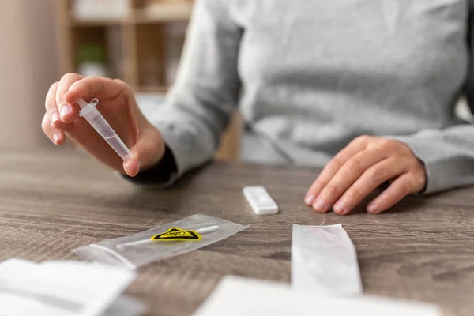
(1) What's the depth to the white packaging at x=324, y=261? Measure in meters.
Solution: ~0.486 m.
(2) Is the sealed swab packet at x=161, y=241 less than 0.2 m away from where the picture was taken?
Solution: Nope.
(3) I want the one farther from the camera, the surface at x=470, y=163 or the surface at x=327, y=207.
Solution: The surface at x=470, y=163.
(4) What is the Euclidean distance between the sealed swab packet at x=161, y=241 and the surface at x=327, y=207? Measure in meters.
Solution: ~0.158 m.
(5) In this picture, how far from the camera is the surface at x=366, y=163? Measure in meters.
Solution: ~0.637 m.
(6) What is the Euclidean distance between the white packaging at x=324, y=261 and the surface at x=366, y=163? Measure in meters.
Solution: ~0.174 m.
